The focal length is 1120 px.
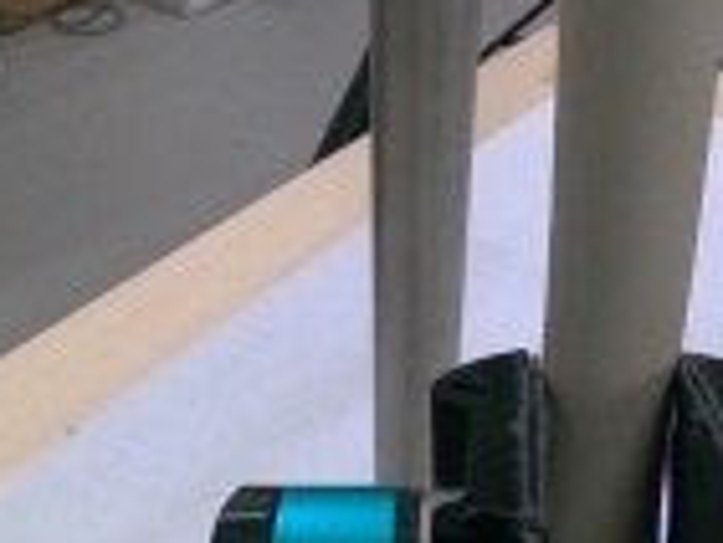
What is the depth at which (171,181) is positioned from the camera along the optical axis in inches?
70.44

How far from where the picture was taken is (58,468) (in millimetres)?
417

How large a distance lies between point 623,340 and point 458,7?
0.102 m

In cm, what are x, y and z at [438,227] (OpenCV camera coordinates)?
(1.5, -0.8, 20.7)

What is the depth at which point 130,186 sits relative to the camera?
5.832ft

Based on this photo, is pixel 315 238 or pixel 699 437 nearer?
pixel 699 437

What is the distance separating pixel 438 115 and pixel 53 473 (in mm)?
271

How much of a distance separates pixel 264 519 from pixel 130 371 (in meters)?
0.391

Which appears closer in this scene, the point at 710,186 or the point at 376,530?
the point at 376,530

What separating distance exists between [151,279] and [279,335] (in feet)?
0.253

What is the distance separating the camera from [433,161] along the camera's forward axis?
0.199 metres

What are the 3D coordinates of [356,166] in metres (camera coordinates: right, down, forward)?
(-0.001, -0.055, 0.607)

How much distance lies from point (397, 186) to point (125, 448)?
254mm

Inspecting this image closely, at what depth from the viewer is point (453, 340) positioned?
0.737ft

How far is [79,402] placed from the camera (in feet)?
1.469

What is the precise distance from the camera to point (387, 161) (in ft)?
0.661

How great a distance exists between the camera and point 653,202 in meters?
0.094

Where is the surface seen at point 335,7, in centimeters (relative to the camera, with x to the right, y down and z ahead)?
(-4.2, -52.7, 234.5)

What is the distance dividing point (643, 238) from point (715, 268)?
17.72 inches

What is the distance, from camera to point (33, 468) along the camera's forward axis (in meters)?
0.417
